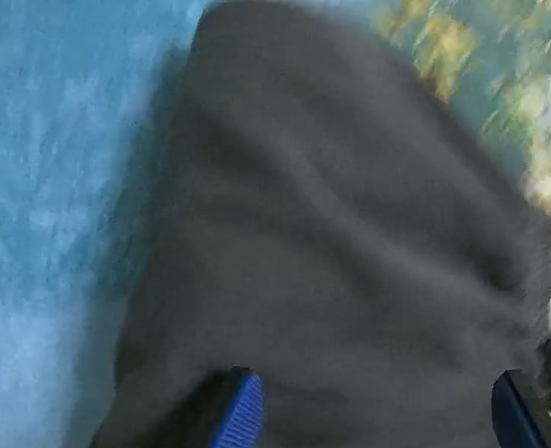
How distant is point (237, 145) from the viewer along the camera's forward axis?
0.167 m

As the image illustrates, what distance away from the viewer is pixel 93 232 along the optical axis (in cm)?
17.5

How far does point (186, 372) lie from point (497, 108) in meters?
0.328

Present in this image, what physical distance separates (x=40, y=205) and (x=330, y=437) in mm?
141

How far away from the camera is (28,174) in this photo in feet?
0.545

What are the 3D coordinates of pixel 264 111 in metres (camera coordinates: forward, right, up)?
(0.176, -0.005, 0.043)

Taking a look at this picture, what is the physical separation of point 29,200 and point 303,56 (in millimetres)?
125

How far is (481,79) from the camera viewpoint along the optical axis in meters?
0.345

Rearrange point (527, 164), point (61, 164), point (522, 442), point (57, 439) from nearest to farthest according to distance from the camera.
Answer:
point (522, 442) → point (57, 439) → point (61, 164) → point (527, 164)

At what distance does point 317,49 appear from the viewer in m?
0.190

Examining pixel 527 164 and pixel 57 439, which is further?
pixel 527 164

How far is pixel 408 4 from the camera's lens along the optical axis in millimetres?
319

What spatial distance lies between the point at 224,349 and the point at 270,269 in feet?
0.106

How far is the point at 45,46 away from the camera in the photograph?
180 millimetres

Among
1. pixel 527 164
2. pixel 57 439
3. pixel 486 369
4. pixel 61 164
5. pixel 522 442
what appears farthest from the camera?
pixel 527 164

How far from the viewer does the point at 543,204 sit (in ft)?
1.137

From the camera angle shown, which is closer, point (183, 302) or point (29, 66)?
point (183, 302)

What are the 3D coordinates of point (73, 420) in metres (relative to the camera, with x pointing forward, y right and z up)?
(0.151, -0.078, -0.070)

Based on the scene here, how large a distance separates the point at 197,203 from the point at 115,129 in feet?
0.196

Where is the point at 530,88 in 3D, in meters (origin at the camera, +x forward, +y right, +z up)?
(0.389, 0.240, 0.137)

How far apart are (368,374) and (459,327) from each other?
56mm

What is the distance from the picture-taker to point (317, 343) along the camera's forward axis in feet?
0.538

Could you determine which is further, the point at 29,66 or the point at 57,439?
the point at 29,66
